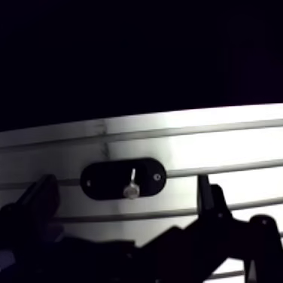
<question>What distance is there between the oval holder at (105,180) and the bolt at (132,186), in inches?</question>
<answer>2.0 in</answer>
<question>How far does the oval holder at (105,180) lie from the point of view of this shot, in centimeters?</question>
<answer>32.9 cm</answer>
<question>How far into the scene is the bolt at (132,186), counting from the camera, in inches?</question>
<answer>11.5 in</answer>
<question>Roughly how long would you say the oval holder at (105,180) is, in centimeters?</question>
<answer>10.6 cm</answer>
